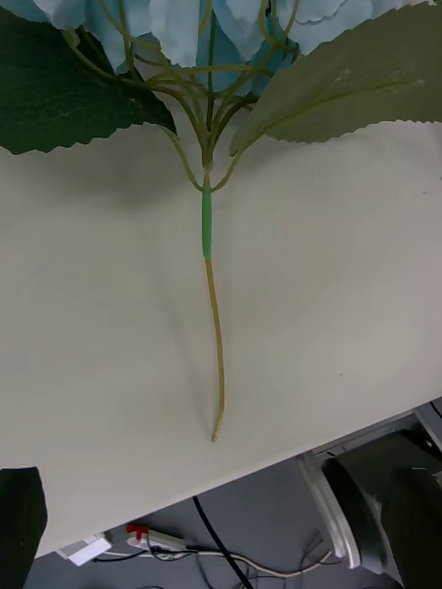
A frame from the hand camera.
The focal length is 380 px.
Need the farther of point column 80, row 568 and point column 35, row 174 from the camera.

point column 80, row 568

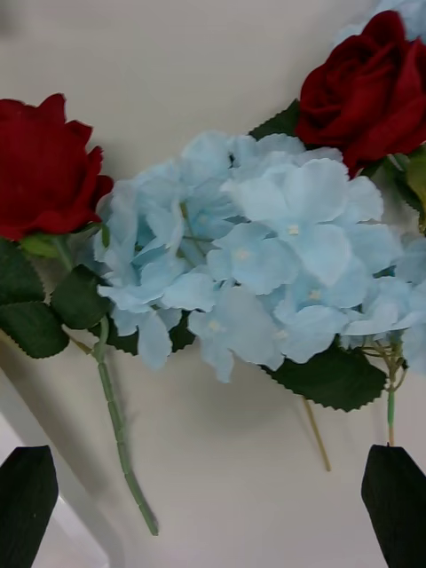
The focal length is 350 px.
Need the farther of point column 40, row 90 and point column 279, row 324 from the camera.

point column 40, row 90

